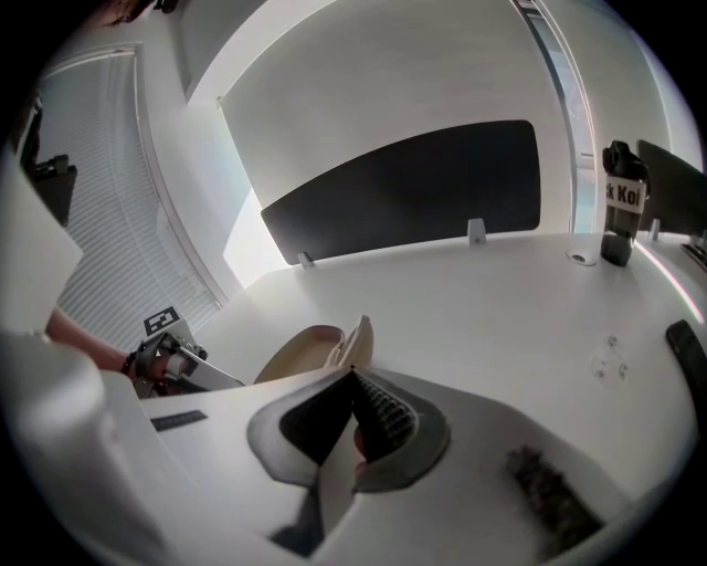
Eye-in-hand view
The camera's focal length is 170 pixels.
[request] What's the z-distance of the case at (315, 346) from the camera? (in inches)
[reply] Approximately 8.8 in
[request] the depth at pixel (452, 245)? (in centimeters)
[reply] Approximately 36.1 cm
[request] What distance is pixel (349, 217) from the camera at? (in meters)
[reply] Approximately 0.423 m
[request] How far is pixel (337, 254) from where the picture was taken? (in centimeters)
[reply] Approximately 51.5 cm
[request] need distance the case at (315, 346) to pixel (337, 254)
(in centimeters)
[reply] Approximately 34.2 cm
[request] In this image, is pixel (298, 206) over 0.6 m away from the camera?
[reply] Nope
